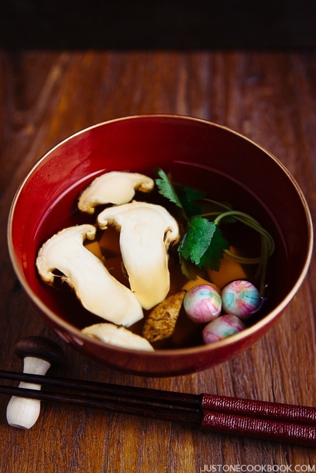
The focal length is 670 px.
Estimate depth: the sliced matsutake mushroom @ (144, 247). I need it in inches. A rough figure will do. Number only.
11
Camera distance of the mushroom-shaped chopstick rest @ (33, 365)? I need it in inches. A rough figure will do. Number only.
10
